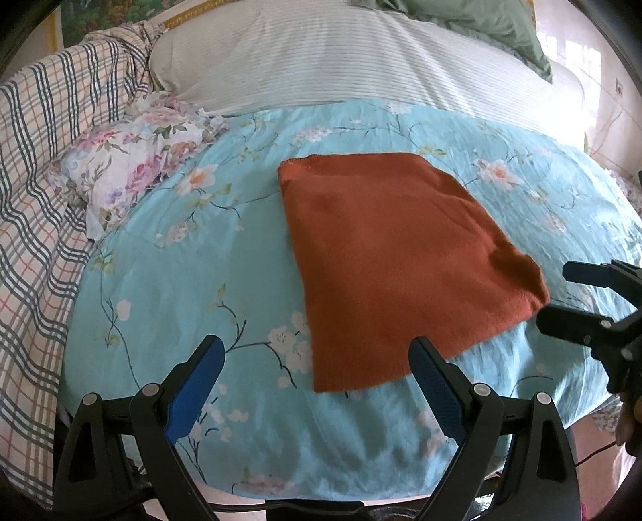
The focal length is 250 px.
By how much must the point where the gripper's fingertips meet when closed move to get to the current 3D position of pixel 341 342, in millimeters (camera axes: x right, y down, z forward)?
(18, 16, 37)

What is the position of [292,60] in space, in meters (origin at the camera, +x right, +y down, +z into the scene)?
(-0.055, -0.497, 0.433)

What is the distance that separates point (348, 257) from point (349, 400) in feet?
0.375

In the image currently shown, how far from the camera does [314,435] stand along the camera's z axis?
0.156 m

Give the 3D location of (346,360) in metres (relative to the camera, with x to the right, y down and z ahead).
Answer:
(0.021, 0.063, 0.161)

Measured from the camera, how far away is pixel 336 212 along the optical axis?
9.79 inches

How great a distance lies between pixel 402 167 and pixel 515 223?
19.0 centimetres

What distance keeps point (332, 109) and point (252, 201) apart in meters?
0.340

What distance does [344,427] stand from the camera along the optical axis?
0.157 m

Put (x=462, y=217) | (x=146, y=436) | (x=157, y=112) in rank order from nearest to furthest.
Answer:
(x=146, y=436), (x=462, y=217), (x=157, y=112)

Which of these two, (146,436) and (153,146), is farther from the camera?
(153,146)

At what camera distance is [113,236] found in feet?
1.109

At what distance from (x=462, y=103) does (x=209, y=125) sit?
0.674 metres

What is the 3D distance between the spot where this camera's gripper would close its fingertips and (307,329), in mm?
83

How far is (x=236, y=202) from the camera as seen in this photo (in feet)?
1.141

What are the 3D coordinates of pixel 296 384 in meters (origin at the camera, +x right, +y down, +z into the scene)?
(-0.015, 0.091, 0.180)

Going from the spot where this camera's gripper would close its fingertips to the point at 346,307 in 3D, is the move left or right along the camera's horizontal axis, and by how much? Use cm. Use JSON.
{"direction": "right", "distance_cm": 2.2}

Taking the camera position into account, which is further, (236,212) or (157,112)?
(157,112)

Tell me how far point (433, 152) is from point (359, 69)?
28.6 centimetres

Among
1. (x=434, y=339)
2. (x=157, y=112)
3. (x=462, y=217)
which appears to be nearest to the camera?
(x=434, y=339)

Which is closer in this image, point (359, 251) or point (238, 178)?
point (359, 251)

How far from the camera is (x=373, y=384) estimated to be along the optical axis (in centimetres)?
15.5

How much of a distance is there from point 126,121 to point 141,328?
51.0cm

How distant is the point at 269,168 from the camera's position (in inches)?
15.70

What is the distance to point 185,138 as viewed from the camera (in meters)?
0.461

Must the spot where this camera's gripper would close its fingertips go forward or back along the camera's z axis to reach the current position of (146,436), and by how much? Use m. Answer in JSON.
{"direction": "back", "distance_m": 0.085}

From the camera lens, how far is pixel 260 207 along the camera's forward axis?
0.333m
